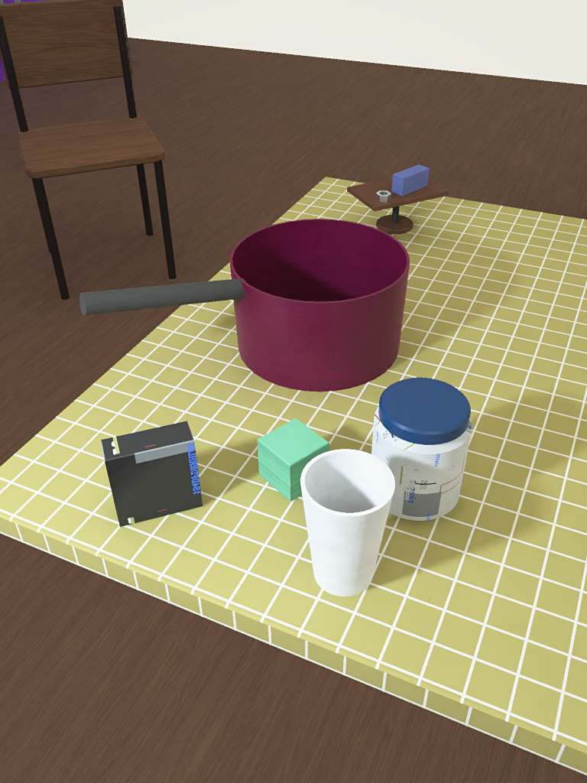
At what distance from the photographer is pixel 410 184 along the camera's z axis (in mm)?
1070

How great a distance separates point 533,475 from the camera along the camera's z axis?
0.70 meters

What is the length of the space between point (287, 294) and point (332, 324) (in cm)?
20.4

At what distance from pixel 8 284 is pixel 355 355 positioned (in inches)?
84.56

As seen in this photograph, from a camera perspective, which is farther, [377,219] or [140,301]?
[377,219]

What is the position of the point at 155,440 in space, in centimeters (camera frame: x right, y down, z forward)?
(-11.8, 4.1, 62.0)

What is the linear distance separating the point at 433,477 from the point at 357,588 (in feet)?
0.37

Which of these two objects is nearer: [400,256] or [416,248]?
[400,256]

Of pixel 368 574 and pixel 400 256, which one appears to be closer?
pixel 368 574

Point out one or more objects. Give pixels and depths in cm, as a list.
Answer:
- box [153,472]: 62.6 cm
- nut [383,196]: 105.1 cm

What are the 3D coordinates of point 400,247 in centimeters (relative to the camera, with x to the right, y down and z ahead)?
(12.2, -16.4, 83.0)

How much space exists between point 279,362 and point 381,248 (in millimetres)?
199

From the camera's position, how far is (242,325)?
31.87 inches

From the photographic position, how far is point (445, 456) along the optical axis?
0.60m

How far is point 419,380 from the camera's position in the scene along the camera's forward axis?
0.64 meters

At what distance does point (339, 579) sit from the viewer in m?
0.57

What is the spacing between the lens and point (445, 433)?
590 millimetres

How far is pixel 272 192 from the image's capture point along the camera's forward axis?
3.24 metres
